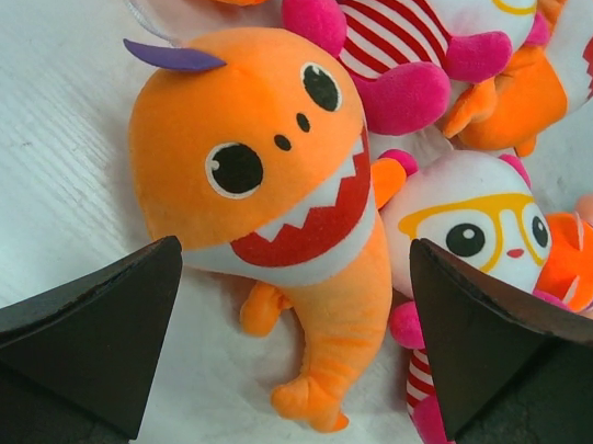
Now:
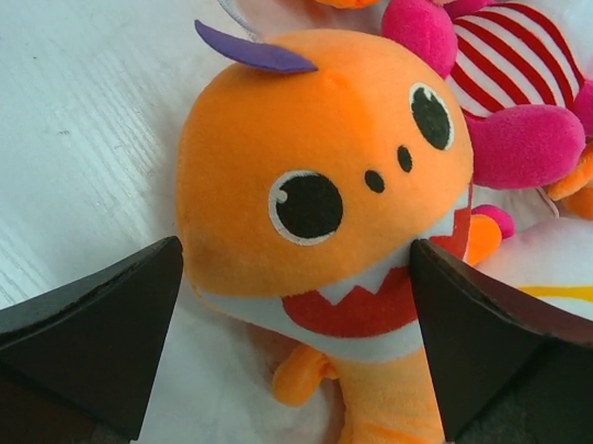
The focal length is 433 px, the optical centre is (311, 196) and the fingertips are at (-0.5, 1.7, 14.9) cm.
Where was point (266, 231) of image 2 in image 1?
[208, 193]
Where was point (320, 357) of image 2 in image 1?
[274, 291]
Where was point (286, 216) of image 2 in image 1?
[221, 179]
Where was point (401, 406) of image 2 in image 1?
[343, 316]
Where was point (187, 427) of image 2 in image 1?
[178, 367]
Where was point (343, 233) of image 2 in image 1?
[266, 184]
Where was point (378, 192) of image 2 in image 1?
[287, 150]
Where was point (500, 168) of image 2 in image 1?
[392, 117]
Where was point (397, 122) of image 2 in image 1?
[293, 95]
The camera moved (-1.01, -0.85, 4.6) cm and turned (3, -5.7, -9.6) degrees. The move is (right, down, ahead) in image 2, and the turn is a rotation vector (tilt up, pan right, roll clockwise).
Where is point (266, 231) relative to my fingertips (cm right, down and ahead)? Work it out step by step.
In image 1: (208, 193)
Lens distortion: small
Without the rotation = (208, 193) rotated by (-3, 5.7, 9.6) degrees = (252, 202)
Disparity in y = 202 − 231 = -29 px
Pixels from centre = 202 − 196 = 6 px
Depth = (focal length × move down − pixels from centre × move ahead) / disparity = (433 × (-0.85) − 6 × 4.6) / (-29) = (-368.05 − 27.6) / (-29) = -395.65 / (-29) = 13.6 cm
Right of the camera = (x − centre x) × depth / focal length = (266 − 311) × 13.6 / 433 = -1.4 cm
Down from the camera = (y − centre y) × depth / focal length = (231 − 196) × 13.6 / 433 = 1.1 cm
From the fingertips = (right, down, depth) − fingertips = (-1.4, 1.1, 13.6) − (-0.5, 1.7, 14.9) = (-0.9, -0.6, -1.3) cm
Between the fingers? maybe
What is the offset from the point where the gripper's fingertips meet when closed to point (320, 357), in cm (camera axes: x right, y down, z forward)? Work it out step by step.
In image 1: (274, 291)
Lens distortion: small
Without the rotation = (274, 291) rotated by (-3, 5.7, 9.6) degrees = (299, 310)
Disparity in y = 310 − 357 = -47 px
Pixels from centre = 310 − 196 = 114 px
Depth = (focal length × move down − pixels from centre × move ahead) / disparity = (433 × (-0.85) − 114 × 4.6) / (-47) = (-368.05 − 524.4) / (-47) = -892.45 / (-47) = 19.0 cm
Right of the camera = (x − centre x) × depth / focal length = (320 − 311) × 19.0 / 433 = 0.4 cm
Down from the camera = (y − centre y) × depth / focal length = (357 − 196) × 19.0 / 433 = 7.1 cm
From the fingertips = (right, down, depth) − fingertips = (0.4, 7.1, 19.0) − (-0.5, 1.7, 14.9) = (0.9, 5.4, 4.1) cm
Between the fingers? no
